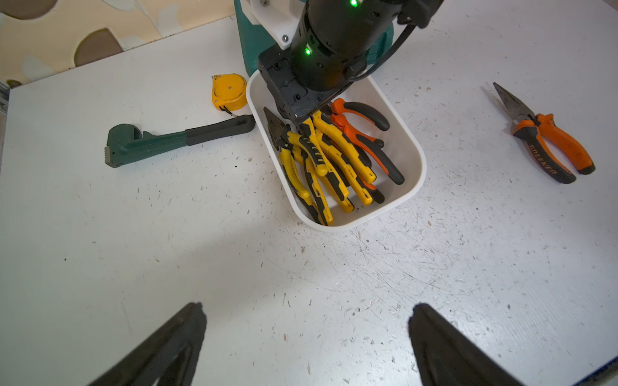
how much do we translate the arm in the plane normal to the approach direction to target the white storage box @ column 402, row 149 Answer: right 11.8 cm / up 1.0 cm
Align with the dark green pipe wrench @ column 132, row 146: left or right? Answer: left
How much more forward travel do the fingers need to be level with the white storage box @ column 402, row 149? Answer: around 20.1 cm
